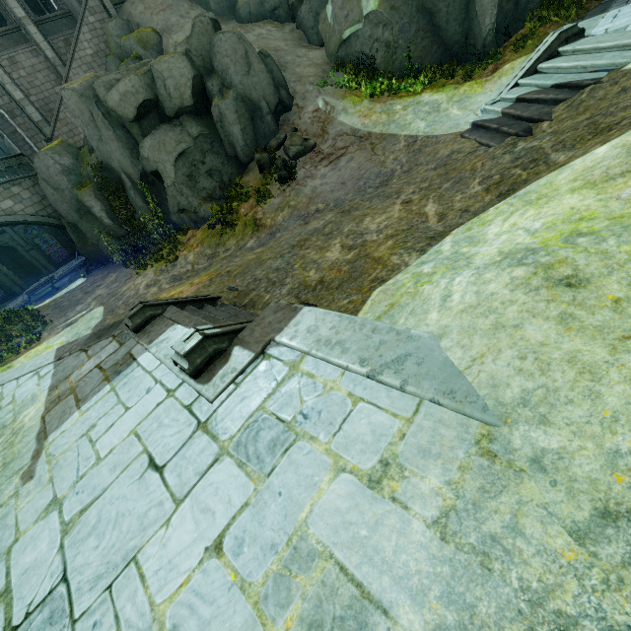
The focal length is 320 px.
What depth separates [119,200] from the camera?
18.2 meters

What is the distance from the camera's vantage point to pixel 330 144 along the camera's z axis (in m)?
13.5

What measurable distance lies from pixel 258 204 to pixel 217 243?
2484 millimetres

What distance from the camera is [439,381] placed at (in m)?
2.74

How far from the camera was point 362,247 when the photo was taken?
7016mm

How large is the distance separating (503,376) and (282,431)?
79.2 inches

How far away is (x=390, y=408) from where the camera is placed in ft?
9.11

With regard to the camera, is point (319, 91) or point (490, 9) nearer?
point (490, 9)

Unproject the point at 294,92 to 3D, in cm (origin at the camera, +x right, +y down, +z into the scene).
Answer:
(-102, -1079, 1524)

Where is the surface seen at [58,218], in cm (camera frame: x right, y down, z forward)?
(-1634, -618, 2008)

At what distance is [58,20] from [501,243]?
3180 centimetres

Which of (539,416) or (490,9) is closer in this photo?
(539,416)

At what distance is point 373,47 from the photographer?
1466 cm

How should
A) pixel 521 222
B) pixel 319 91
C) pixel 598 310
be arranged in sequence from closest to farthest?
pixel 598 310 → pixel 521 222 → pixel 319 91

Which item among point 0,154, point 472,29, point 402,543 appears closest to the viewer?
point 402,543

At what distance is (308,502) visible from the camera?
2.47 meters

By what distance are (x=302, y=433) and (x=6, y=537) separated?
3.82 m

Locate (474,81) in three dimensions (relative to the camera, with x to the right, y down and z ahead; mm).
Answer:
(6143, -9034, 12172)

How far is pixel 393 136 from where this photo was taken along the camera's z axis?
12266 mm

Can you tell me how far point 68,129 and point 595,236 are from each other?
90.4 ft

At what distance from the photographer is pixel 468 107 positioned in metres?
11.0

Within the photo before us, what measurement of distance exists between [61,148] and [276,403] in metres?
22.3

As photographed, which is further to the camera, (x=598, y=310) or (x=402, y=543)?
(x=598, y=310)
